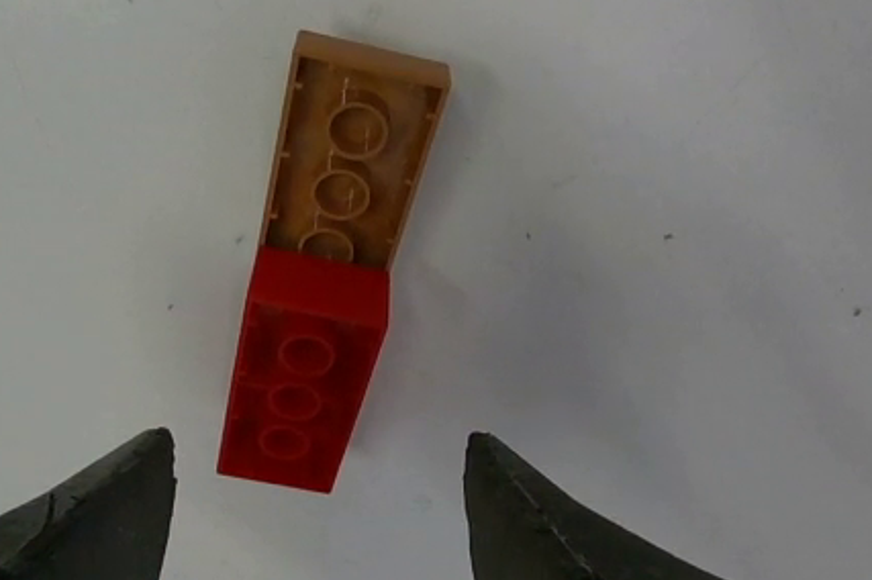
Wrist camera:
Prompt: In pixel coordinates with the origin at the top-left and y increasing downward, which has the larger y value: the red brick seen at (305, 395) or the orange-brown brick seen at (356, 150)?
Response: the red brick

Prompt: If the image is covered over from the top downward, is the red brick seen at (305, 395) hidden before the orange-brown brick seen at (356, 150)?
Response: no

